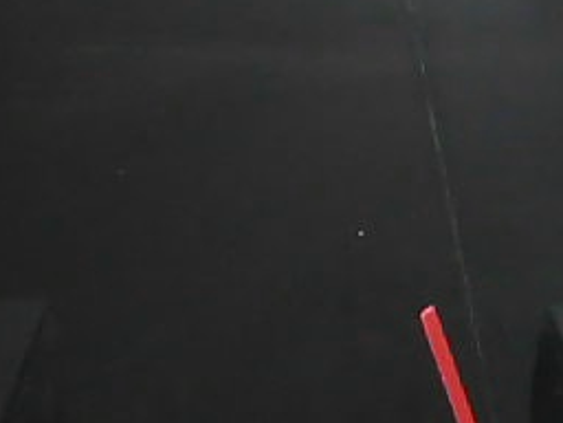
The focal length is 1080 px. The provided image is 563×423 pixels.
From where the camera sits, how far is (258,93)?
0.657m

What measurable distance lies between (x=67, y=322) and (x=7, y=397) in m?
0.427

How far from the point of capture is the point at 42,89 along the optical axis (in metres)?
0.653

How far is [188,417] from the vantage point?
0.480 meters

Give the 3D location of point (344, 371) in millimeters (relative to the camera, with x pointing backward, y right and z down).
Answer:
(-502, 29, 72)

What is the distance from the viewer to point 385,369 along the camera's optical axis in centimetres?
50.4

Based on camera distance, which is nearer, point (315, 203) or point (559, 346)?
point (559, 346)

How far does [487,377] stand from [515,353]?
2.1cm

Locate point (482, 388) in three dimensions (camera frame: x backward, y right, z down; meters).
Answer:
(-0.497, 0.090, 0.079)

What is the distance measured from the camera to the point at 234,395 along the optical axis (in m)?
0.491

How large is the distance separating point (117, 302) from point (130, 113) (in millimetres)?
151

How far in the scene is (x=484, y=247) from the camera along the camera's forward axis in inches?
22.27

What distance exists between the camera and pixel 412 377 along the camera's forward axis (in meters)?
0.502

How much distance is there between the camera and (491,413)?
488mm

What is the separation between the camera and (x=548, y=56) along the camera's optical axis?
0.698 metres

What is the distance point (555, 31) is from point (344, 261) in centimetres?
26.7

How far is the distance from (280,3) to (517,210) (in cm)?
24.1

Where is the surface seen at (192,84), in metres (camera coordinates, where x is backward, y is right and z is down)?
(-0.662, -0.054, -0.078)

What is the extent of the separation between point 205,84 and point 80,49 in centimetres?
8.8
